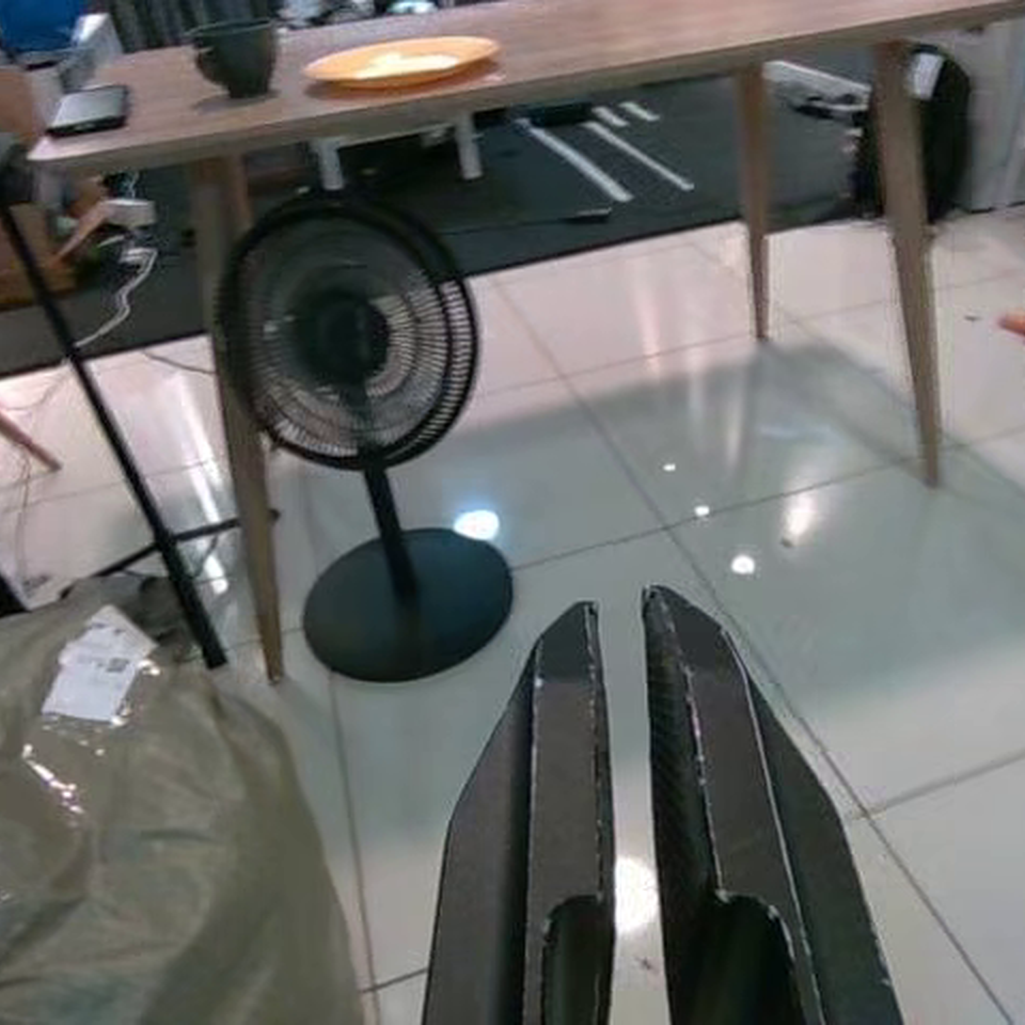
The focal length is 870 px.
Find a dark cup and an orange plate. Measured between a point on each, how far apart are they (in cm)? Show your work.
Dark cup: pixel (246, 54), depth ≈ 86.3 cm
Orange plate: pixel (400, 58), depth ≈ 89.0 cm
Gap in the image plane ≈ 15.0 cm
Depth gap = 89.0 - 86.3 = 2.7 cm
Total distance = √(gap in the image plane² + depth gap²) = √(15.0² + 2.7²) = 15.2 cm
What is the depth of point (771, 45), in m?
0.88
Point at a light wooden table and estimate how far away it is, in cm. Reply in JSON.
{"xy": [759, 33], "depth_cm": 89.7}
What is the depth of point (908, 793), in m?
0.90
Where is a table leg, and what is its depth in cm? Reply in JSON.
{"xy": [242, 430], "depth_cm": 96.6}
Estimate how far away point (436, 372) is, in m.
0.98
